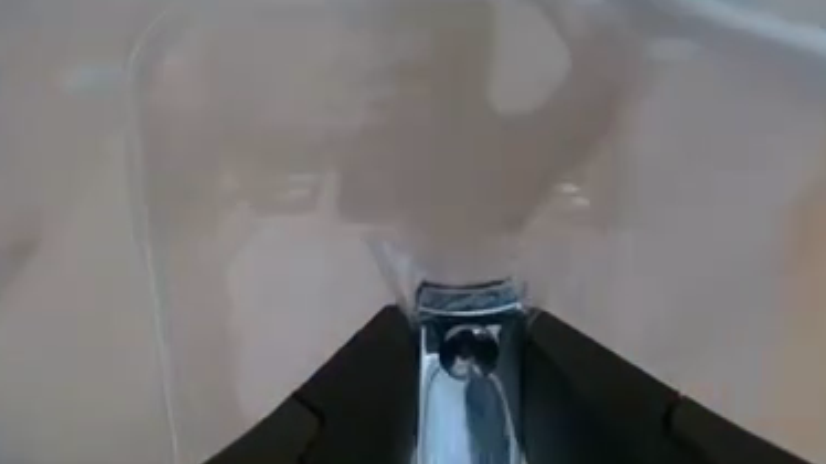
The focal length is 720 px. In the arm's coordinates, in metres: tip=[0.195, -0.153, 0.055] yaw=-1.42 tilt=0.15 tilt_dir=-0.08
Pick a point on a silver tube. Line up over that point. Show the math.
Silver tube: pixel (462, 447)
Where the gripper would land: (467, 345)
Error right in the picture: about -0.001 m
Error up in the picture: about -0.014 m
Picture right, in the arm's axes = (cos(yaw), sin(yaw)) = (cos(-1.42), sin(-1.42)) = (0.150, -0.989)
Picture up, in the arm's axes = (-sin(yaw), cos(yaw)) = (0.989, 0.150)
Move = error right * picture right + error up * picture up = -0.001 * (0.150, -0.989) + (-0.014) * (0.989, 0.150) = (-0.014, -0.001) m
Target = tip + move = (0.195, -0.153) + (-0.014, -0.001) = (0.181, -0.154) m
Distance to move = sqrt((-0.014)^2 + (-0.001)^2) = 0.014 m
Already lined up (within 0.02 m)? 0.014 < 0.02, so yes
